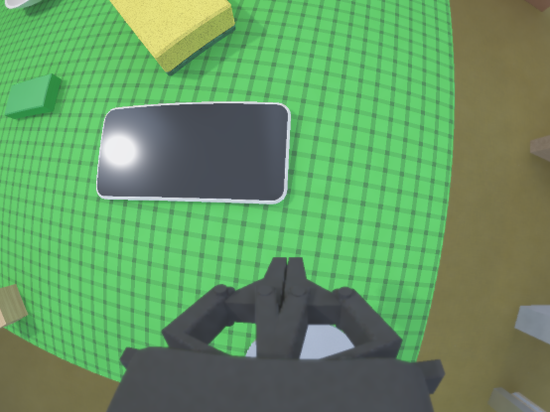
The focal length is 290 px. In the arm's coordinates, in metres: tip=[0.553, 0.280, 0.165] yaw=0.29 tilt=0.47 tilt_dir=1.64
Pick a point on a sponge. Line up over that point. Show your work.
Sponge: pixel (174, 18)
Where the gripper would land: (285, 245)
Gap right in the picture ≈ -0.080 m
Gap up in the picture ≈ 0.158 m
Picture right, in the arm's axes = (cos(yaw), sin(yaw)) = (cos(0.29), sin(0.29)) = (0.958, 0.286)
Picture up, in the arm's axes = (-sin(yaw), cos(yaw)) = (-0.286, 0.958)
Move = gap right × picture right + gap up × picture up = -0.080 × (0.958, 0.286) + 0.158 × (-0.286, 0.958) = (-0.122, 0.128) m
New position = tip + move = (0.553, 0.280) + (-0.122, 0.128) = (0.431, 0.408) m
Distance to move = √((-0.122)² + 0.128²) = 0.177 m
Lined up before moving (within 0.02 m)? 0.177 ≥ 0.02, so no
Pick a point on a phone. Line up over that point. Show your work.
Phone: pixel (196, 152)
Where the gripper would land: (285, 245)
Gap right in the picture ≈ -0.060 m
Gap up in the picture ≈ 0.063 m
Picture right, in the arm's axes = (cos(yaw), sin(yaw)) = (cos(0.29), sin(0.29)) = (0.958, 0.286)
Picture up, in the arm's axes = (-sin(yaw), cos(yaw)) = (-0.286, 0.958)
Move = gap right × picture right + gap up × picture up = -0.060 × (0.958, 0.286) + 0.063 × (-0.286, 0.958) = (-0.075, 0.043) m
New position = tip + move = (0.553, 0.280) + (-0.075, 0.043) = (0.478, 0.323) m
Distance to move = √((-0.075)² + 0.043²) = 0.086 m
Lined up before moving (within 0.02 m)? 0.086 ≥ 0.02, so no
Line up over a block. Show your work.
Block: pixel (33, 96)
Where the gripper would land: (285, 245)
Gap right in the picture ≈ -0.226 m
Gap up in the picture ≈ 0.125 m
Picture right, in the arm's axes = (cos(yaw), sin(yaw)) = (cos(0.29), sin(0.29)) = (0.958, 0.286)
Picture up, in the arm's axes = (-sin(yaw), cos(yaw)) = (-0.286, 0.958)
Move = gap right × picture right + gap up × picture up = -0.226 × (0.958, 0.286) + 0.125 × (-0.286, 0.958) = (-0.252, 0.055) m
New position = tip + move = (0.553, 0.280) + (-0.252, 0.055) = (0.301, 0.335) m
Distance to move = √((-0.252)² + 0.055²) = 0.258 m
Lined up before moving (within 0.02 m)? 0.258 ≥ 0.02, so no
